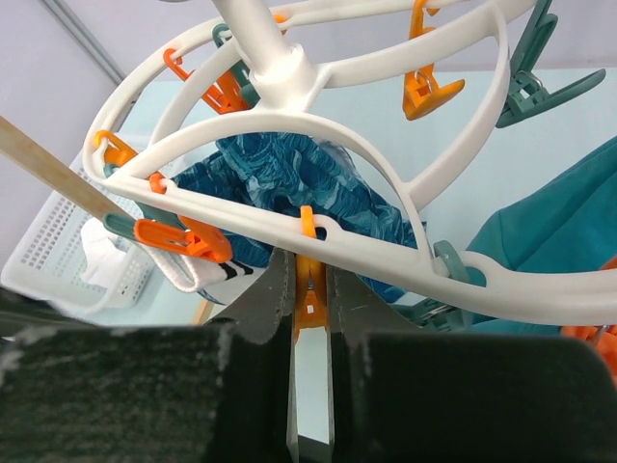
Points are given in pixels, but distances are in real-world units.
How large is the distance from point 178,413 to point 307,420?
56.4cm

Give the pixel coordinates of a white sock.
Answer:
[207,275]

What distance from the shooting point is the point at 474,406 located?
0.121 ft

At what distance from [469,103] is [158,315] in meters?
0.688

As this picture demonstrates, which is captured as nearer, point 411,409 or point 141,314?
point 411,409

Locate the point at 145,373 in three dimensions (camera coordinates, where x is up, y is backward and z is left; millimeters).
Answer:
(-15, -38, 15)

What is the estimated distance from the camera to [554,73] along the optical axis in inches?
27.10

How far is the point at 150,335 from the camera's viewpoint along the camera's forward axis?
4.0 centimetres

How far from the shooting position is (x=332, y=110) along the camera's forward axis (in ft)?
2.627

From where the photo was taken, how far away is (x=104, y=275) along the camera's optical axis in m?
0.726

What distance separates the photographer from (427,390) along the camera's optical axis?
0.124 ft

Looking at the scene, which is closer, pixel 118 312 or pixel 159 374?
pixel 159 374

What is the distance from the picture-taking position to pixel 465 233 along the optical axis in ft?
1.959

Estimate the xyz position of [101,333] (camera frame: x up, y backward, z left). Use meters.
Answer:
(-0.012, -0.041, 0.021)

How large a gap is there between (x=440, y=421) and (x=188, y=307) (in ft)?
2.187

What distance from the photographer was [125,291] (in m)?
0.654

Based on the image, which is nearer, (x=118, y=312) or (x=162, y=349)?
(x=162, y=349)

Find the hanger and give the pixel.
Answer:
(412,210)
